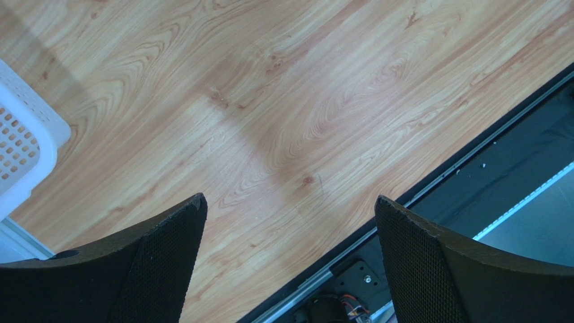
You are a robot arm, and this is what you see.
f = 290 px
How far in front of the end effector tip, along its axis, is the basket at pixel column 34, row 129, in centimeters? 11.6
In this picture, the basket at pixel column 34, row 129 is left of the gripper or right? left
